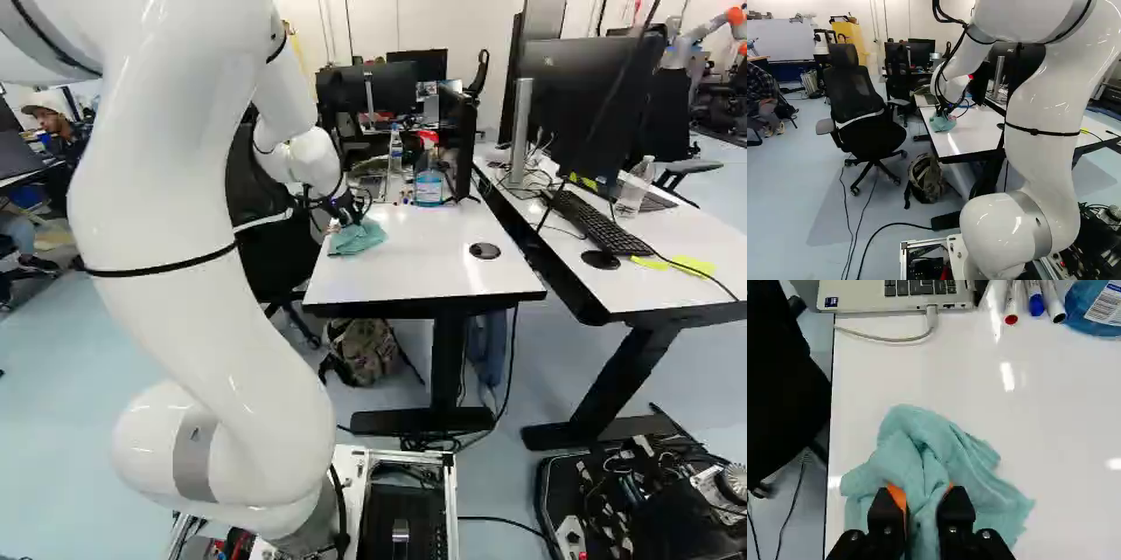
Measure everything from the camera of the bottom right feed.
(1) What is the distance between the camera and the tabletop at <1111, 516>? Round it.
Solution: It's about 22 centimetres away.
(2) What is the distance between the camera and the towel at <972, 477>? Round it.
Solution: It's about 16 centimetres away.
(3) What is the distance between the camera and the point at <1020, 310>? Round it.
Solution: It's about 33 centimetres away.
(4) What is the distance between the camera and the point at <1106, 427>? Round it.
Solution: It's about 26 centimetres away.
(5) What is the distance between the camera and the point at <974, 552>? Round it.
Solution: It's about 11 centimetres away.
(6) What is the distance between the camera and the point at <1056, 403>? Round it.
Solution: It's about 27 centimetres away.
